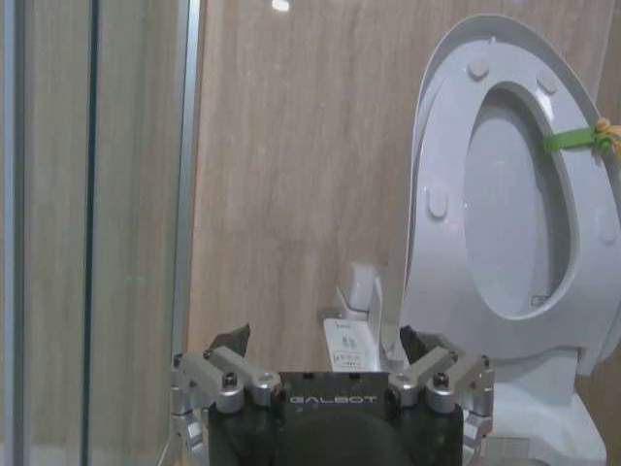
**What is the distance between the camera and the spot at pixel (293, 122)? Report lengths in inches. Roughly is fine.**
Roughly 31 inches.

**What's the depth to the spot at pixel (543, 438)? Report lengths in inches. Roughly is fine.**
Roughly 18 inches.

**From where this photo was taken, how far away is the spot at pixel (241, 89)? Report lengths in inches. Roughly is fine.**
Roughly 30 inches.

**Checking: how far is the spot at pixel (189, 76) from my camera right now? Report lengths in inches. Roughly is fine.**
Roughly 28 inches.

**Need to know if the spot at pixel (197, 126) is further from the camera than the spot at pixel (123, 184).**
Yes.

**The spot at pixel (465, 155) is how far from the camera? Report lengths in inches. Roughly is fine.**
Roughly 20 inches.

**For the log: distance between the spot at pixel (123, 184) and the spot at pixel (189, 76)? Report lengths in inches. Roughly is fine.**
Roughly 12 inches.

